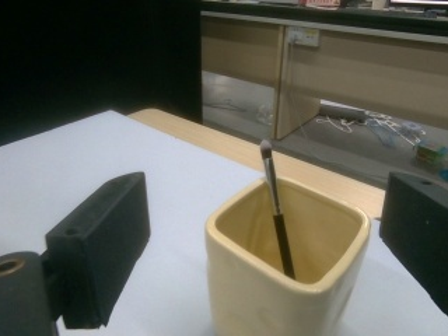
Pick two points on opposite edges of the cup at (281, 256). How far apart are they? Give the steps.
Real size ≈ 9.1 cm
Opposite edges: (207, 256), (361, 256)
Apparent size = 361 - 207 = 154 px
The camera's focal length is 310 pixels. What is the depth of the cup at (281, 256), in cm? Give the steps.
Distance = focal length * real size / apparent size = 310 * 9.1 / 154 = 18.3 cm
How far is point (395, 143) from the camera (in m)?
1.850
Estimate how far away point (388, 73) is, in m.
1.315
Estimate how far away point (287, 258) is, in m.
0.220
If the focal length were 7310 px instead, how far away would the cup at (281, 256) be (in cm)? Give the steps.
Distance = focal length * real size / apparent size = 7310 * 9.1 / 154 = 432.0 cm
